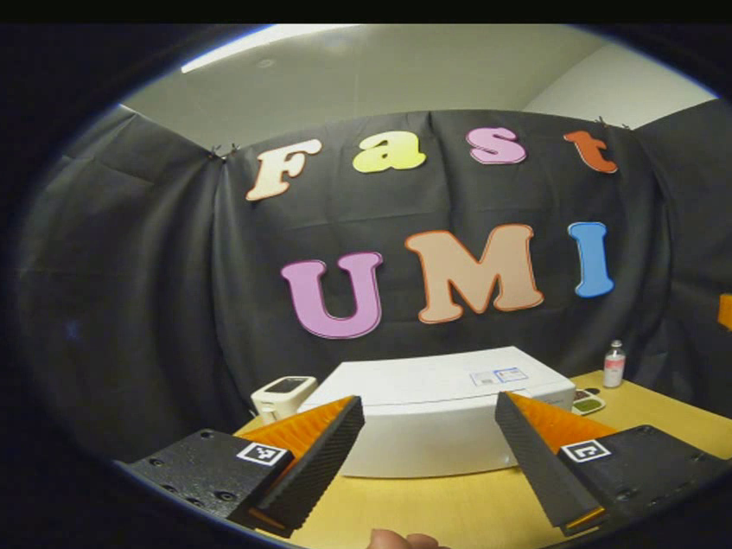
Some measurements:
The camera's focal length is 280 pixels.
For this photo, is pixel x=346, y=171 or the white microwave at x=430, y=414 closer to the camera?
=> The white microwave at x=430, y=414.
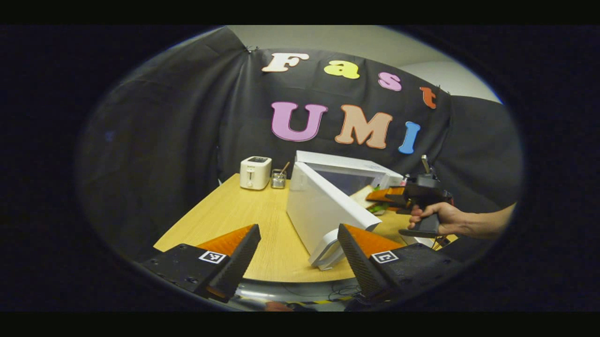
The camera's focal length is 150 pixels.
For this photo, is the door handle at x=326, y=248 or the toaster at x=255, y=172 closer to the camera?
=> The door handle.
